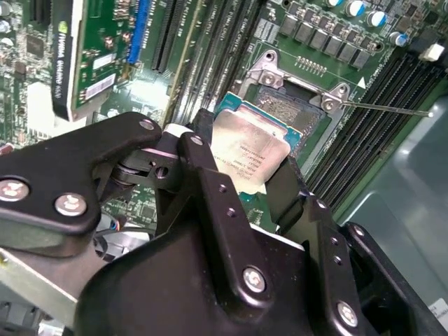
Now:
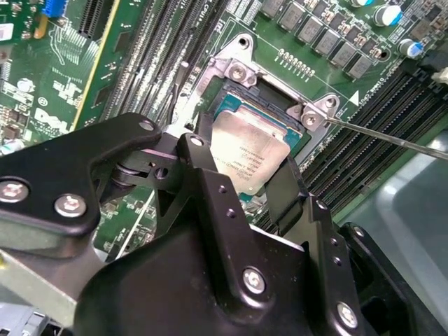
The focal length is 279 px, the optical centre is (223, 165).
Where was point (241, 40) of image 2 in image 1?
[267, 55]
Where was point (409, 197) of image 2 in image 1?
[420, 153]
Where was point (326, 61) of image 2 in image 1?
[334, 59]
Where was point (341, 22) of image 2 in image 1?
[341, 29]
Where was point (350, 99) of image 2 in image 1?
[358, 84]
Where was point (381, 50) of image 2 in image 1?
[376, 44]
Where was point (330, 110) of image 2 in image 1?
[343, 95]
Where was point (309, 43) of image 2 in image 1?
[319, 49]
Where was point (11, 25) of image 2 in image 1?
[114, 74]
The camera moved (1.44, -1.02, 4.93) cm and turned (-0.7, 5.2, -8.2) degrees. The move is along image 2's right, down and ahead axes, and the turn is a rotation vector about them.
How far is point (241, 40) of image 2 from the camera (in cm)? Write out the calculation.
Match in image 1: (267, 55)
Lens distortion: small
Without the rotation = (267, 55) rotated by (0.7, -5.2, 8.2) degrees = (257, 58)
Parallax in y = 58 − 40 = 18 px
Pixels from centre = 58 − 165 = -107 px
Depth = (focal length × move down − pixels from centre × move ahead) ÷ parallax = (279 × (-1.02) − (-107) × 4.93) ÷ 18 = (-284.58 − (-527.51)) ÷ 18 = 242.93 ÷ 18 = 13.5 cm
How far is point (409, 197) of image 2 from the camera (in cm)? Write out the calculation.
Match in image 1: (420, 153)
Lens distortion: small
Without the rotation = (420, 153) rotated by (0.7, -5.2, 8.2) degrees = (384, 175)
Parallax in x = 384 − 409 = -25 px
Pixels from centre = 384 − 223 = 161 px
Depth = (focal length × move right − pixels from centre × move ahead) ÷ parallax = (279 × 1.44 − 161 × 4.93) ÷ (-25) = (401.76 − 793.73) ÷ (-25) = -391.97 ÷ (-25) = 15.7 cm
